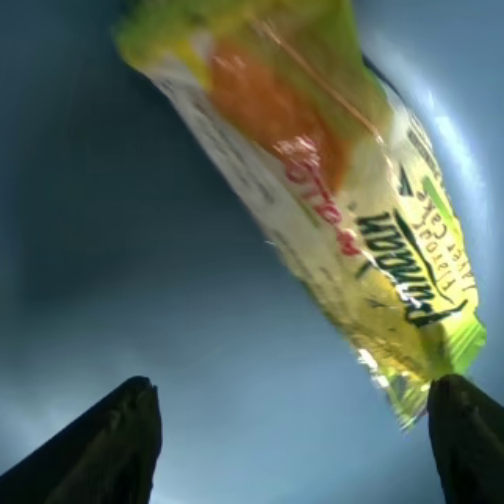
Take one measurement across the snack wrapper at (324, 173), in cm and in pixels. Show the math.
Physical size ~ 4.8 cm
Edge pixels: (258, 223), (408, 110)
Size in the image = sqrt((408 - 258)**2 + (223 - 110)**2) = 188 px
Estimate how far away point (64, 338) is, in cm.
11.9
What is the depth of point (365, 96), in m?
0.120
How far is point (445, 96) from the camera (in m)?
0.138
